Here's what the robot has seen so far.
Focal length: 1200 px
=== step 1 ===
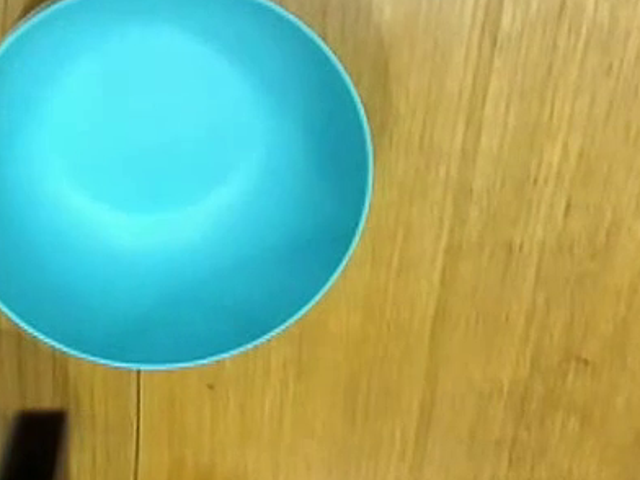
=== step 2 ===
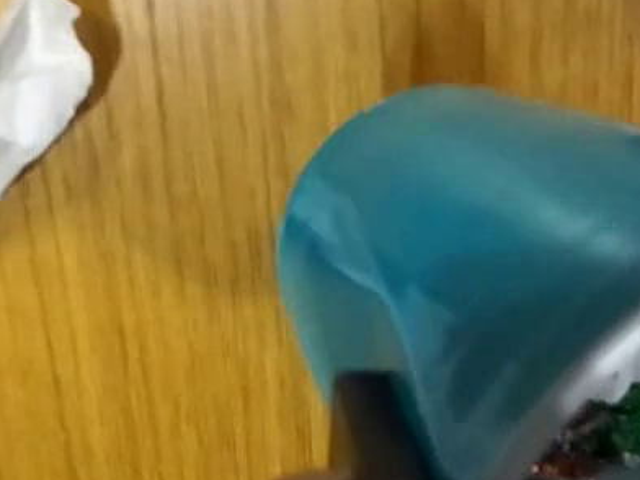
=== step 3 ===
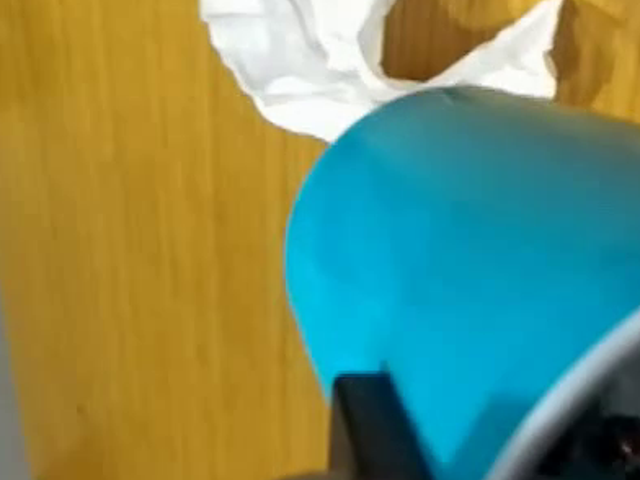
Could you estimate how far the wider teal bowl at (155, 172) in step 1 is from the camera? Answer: 21.9 in
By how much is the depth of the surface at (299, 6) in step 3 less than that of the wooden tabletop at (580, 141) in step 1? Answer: 5.7 in
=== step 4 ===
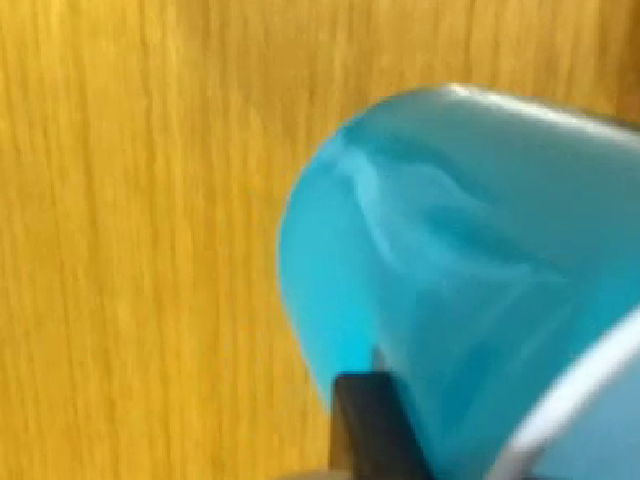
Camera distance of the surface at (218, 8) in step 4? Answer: 15.1 in
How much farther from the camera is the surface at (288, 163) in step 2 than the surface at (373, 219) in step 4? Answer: 6.2 in
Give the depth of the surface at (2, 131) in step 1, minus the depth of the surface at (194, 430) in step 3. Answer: -8.6 in
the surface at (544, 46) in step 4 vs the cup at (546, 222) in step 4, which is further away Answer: the surface at (544, 46) in step 4
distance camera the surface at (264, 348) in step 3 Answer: 24.7 in
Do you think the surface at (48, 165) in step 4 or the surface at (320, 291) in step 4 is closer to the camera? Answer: the surface at (320, 291) in step 4
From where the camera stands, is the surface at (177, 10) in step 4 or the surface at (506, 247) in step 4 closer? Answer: the surface at (506, 247) in step 4
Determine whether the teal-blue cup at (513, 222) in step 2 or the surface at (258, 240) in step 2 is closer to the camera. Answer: the teal-blue cup at (513, 222) in step 2
